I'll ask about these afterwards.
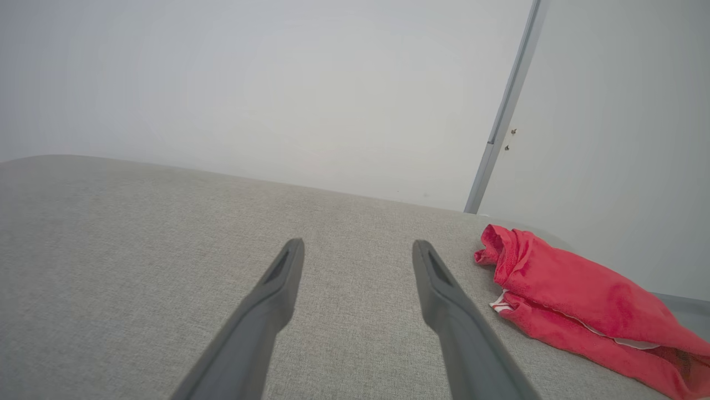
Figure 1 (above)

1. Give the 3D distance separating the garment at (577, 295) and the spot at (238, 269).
It's about 34.6 cm.
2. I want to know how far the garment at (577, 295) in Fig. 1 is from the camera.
It's 27.2 cm away.
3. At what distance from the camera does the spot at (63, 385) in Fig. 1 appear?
Depth: 17.5 cm.
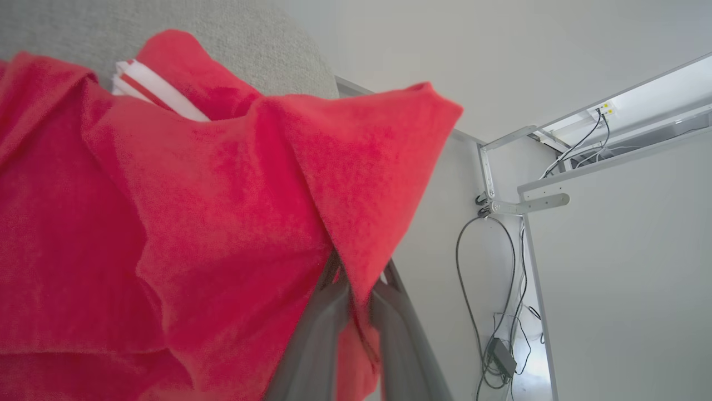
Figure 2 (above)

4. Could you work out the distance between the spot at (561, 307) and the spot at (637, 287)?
Roughly 12.6 cm in a straight line.
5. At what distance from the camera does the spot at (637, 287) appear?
Depth: 45.5 cm.
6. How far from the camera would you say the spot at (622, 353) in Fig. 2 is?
About 48.7 cm from the camera.
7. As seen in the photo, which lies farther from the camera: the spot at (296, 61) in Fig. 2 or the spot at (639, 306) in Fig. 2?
Probably the spot at (639, 306) in Fig. 2.
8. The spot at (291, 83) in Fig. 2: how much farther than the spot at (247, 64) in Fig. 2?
Just about 4.3 cm.
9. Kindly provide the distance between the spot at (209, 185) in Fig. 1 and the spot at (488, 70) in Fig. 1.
It comes to 57.1 cm.
